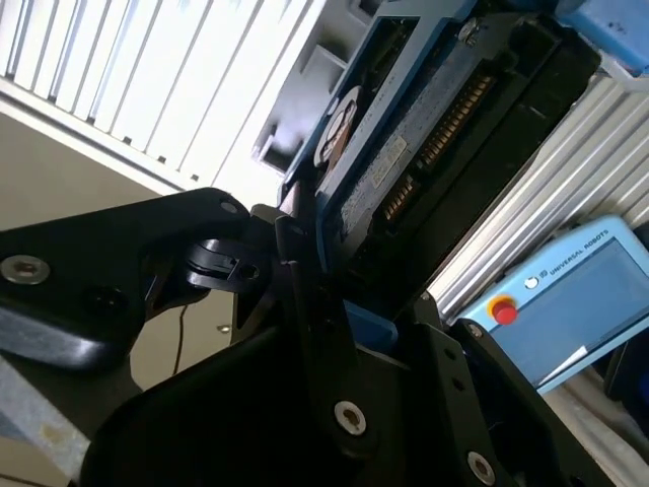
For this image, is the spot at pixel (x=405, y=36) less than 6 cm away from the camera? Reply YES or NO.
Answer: NO
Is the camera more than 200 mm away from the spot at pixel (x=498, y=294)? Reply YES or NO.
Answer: YES
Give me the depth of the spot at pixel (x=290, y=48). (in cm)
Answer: 40 cm
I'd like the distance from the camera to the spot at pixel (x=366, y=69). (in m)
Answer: 0.18 m
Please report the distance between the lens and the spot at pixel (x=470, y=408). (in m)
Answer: 0.09 m
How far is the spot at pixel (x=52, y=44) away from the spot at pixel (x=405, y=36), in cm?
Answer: 40 cm
